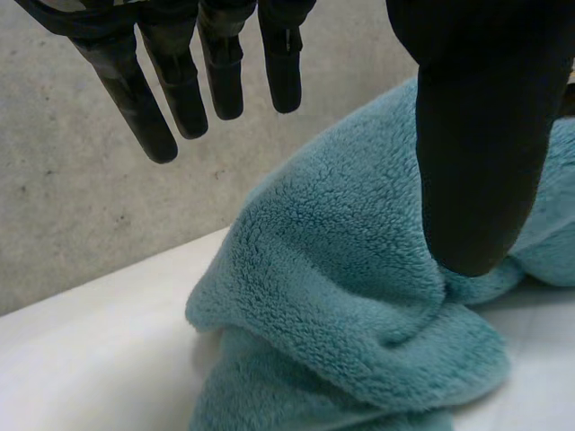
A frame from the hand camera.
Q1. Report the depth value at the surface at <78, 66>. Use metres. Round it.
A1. 0.52 m from the camera.

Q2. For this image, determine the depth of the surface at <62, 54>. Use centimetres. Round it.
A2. 51 cm from the camera.

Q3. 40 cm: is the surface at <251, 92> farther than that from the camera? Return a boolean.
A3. true

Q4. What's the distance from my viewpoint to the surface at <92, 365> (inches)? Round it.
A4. That's 11 in.

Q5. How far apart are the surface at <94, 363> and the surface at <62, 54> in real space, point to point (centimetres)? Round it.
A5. About 46 cm, straight-line.

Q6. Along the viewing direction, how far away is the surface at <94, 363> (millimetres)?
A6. Roughly 278 mm.

